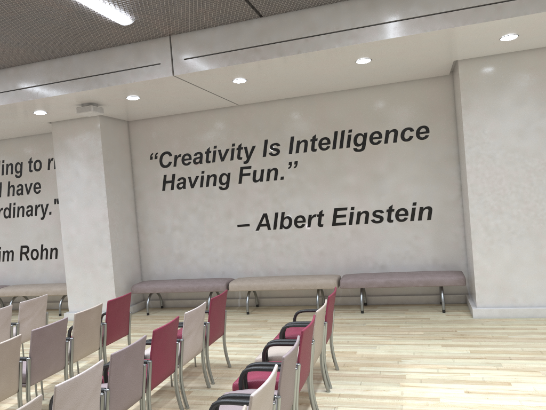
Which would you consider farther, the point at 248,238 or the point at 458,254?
the point at 248,238

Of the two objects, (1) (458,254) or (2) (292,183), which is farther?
(2) (292,183)

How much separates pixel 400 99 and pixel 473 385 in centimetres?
456

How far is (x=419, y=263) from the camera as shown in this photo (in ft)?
24.6

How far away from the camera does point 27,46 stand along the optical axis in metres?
5.90

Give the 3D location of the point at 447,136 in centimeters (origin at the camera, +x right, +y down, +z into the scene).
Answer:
(269, -106, 729)

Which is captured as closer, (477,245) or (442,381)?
(442,381)

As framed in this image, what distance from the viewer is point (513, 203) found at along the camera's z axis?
630 centimetres

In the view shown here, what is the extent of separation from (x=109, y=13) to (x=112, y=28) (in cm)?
55

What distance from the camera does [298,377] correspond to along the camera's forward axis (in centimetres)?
348

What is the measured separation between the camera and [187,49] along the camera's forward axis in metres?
5.88

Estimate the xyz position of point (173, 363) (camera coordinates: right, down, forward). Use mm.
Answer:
(-889, 1413, 4225)

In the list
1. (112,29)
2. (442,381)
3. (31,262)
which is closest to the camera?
(442,381)

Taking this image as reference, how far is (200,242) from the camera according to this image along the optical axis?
28.1 ft

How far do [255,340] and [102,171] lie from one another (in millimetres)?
4017

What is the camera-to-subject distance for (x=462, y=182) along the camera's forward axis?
7153 mm

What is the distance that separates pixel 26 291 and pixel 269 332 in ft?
17.2

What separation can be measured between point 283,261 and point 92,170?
12.0 ft

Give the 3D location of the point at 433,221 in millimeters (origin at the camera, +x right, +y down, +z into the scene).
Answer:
(2517, 248, 7404)

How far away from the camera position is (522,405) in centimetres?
389

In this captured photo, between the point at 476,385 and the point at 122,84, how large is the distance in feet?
17.5

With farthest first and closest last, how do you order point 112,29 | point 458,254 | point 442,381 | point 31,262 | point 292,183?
1. point 31,262
2. point 292,183
3. point 458,254
4. point 112,29
5. point 442,381

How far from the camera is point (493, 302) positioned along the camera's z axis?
21.1ft
